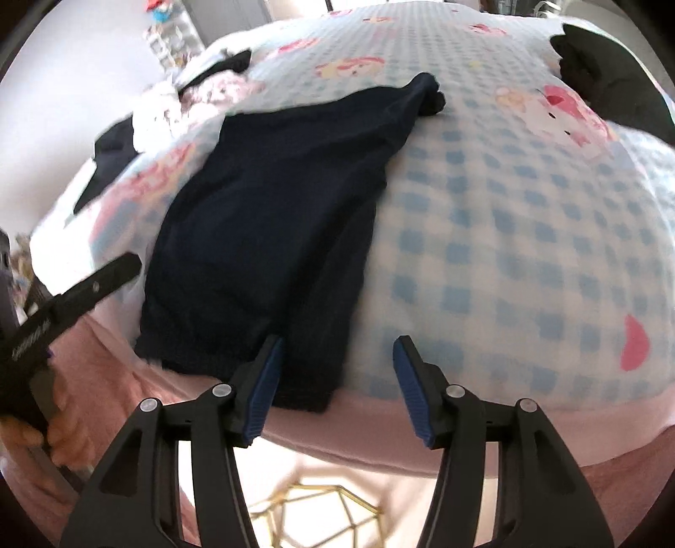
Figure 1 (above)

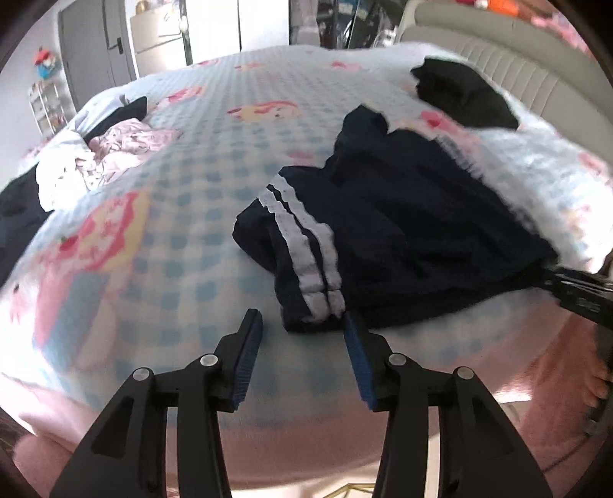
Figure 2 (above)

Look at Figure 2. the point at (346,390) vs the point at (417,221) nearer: The point at (346,390).
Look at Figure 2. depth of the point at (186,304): 138 mm.
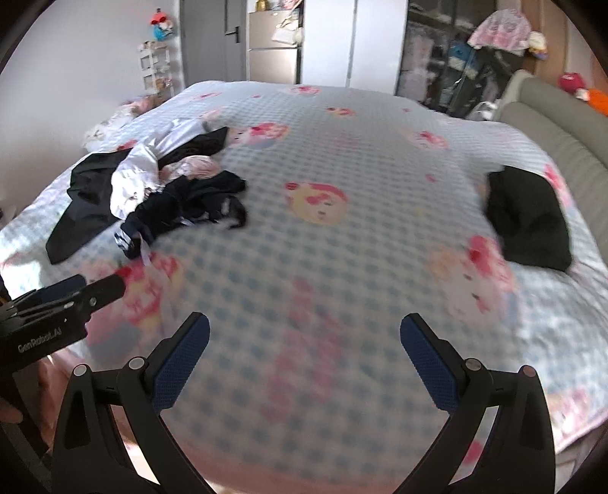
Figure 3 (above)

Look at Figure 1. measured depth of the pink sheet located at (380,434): 113 mm.
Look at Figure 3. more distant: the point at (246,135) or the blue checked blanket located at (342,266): The point at (246,135).
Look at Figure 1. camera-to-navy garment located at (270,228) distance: 156 mm.
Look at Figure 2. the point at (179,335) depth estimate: 124 mm.
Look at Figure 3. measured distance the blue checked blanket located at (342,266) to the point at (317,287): 50 mm.
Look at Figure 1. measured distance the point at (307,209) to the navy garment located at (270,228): 26 mm.
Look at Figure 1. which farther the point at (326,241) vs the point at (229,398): The point at (326,241).
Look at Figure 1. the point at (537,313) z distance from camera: 103 mm.
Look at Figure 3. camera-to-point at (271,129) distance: 652 mm.
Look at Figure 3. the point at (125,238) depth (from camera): 266 mm.
